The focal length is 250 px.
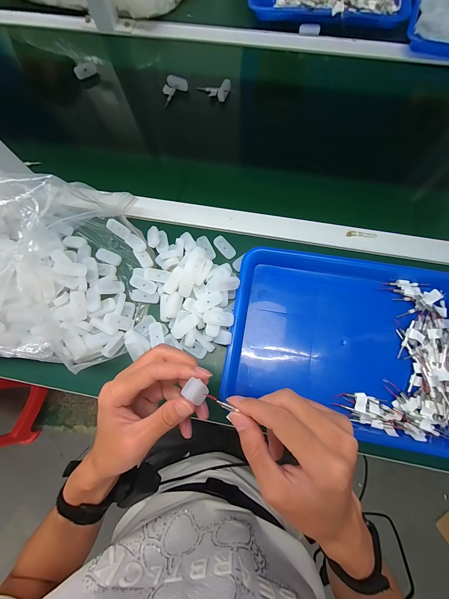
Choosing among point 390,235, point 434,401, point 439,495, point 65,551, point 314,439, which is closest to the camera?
point 314,439

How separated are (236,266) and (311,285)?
0.12 meters

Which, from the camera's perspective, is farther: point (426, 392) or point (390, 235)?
point (390, 235)

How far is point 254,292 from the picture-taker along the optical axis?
1.256 feet

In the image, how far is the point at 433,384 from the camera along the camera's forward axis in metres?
0.32

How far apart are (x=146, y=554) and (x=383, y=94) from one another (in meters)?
1.33

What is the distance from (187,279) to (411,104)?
1031mm

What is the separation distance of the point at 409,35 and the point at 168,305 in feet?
2.31

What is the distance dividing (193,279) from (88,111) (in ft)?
5.60

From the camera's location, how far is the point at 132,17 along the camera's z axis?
573 millimetres

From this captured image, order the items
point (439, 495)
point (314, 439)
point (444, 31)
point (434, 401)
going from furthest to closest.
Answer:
1. point (439, 495)
2. point (444, 31)
3. point (434, 401)
4. point (314, 439)

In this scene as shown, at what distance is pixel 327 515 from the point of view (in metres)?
0.18

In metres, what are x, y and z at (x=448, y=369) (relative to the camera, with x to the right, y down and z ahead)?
(0.295, 0.093, 0.323)

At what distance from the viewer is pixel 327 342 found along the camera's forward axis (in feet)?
1.18

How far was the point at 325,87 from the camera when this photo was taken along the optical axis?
93.0 centimetres

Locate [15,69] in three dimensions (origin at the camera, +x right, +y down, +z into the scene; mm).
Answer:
(-813, -892, 999)

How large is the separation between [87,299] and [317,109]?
109.5 cm

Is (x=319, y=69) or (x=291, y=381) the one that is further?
(x=319, y=69)

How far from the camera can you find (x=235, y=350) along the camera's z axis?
13.60 inches

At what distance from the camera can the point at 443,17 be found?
50.7cm

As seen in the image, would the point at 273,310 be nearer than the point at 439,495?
Yes

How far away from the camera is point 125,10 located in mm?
567

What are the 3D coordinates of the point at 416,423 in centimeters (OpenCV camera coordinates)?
(24.8, 16.2, 31.5)
